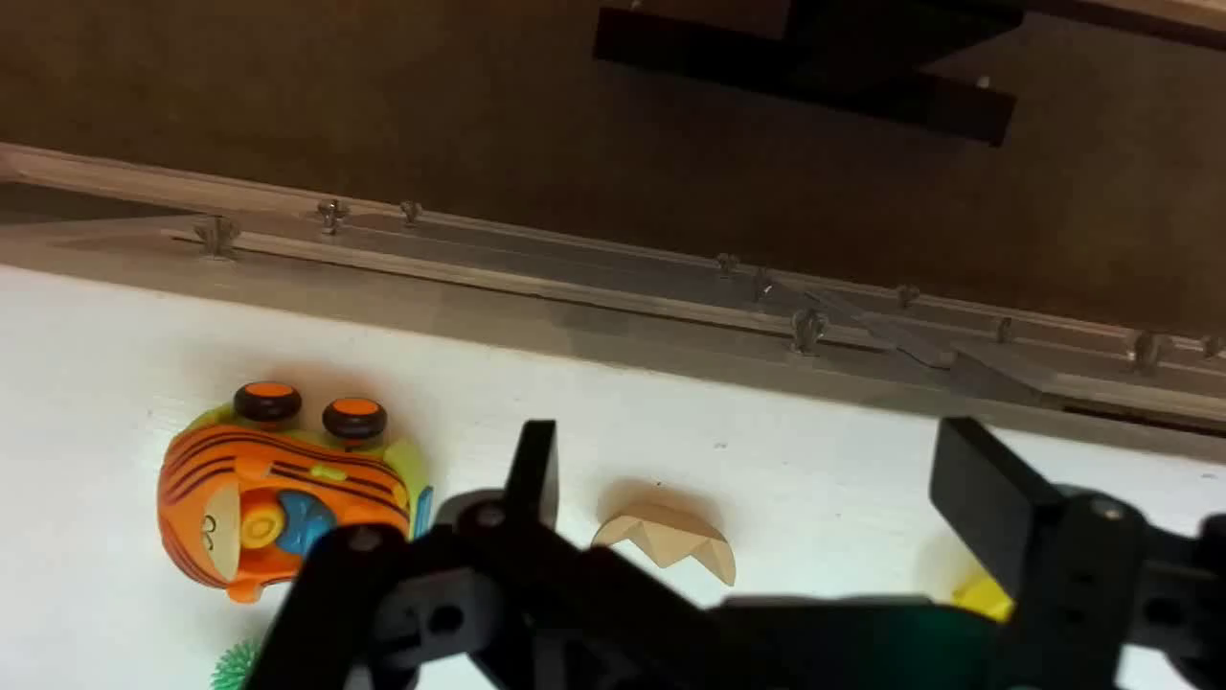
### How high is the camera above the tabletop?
33.7 cm

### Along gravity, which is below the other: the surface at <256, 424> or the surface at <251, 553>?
the surface at <256, 424>

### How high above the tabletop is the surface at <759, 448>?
0.0 cm

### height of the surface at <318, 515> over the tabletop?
5.1 cm

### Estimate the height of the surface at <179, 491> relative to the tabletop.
5.6 cm

